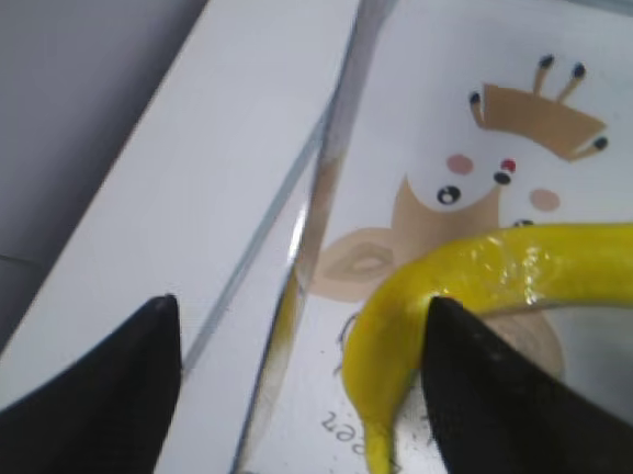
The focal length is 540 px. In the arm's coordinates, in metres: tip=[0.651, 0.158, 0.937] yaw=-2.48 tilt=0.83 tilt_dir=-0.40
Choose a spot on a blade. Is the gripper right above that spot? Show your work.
Blade: at (325, 200)
Where the gripper would land: (449, 368)
Error right in the picture ≈ -0.058 m
Error up in the picture ≈ 0.088 m
Picture right, in the arm's axes = (cos(yaw), sin(yaw)) = (cos(-2.48), sin(-2.48)) = (-0.789, -0.614)
Picture up, in the arm's axes = (-sin(yaw), cos(yaw)) = (0.614, -0.789)
Move = error right × picture right + error up × picture up = -0.058 × (-0.789, -0.614) + 0.088 × (0.614, -0.789) = (0.100, -0.034) m
New position = tip + move = (0.651, 0.158) + (0.100, -0.034) = (0.751, 0.124) m
Length of the move = √(0.100² + (-0.034)²) = 0.106 m
Lined up (within 0.02 m)? 0.106 ≥ 0.02, so no
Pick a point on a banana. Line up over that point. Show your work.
Banana: at (462, 275)
Where the gripper would land: (449, 368)
Error right in the picture ≈ 0.014 m
Error up in the picture ≈ 0.037 m
Picture right, in the arm's axes = (cos(yaw), sin(yaw)) = (cos(-2.48), sin(-2.48)) = (-0.789, -0.614)
Picture up, in the arm's axes = (-sin(yaw), cos(yaw)) = (0.614, -0.789)
Move = error right × picture right + error up × picture up = 0.014 × (-0.789, -0.614) + 0.037 × (0.614, -0.789) = (0.012, -0.038) m
New position = tip + move = (0.651, 0.158) + (0.012, -0.038) = (0.663, 0.120) m
Length of the move = √(0.012² + (-0.038)²) = 0.040 m
Already lined up (within 0.02 m)? 0.040 ≥ 0.02, so no
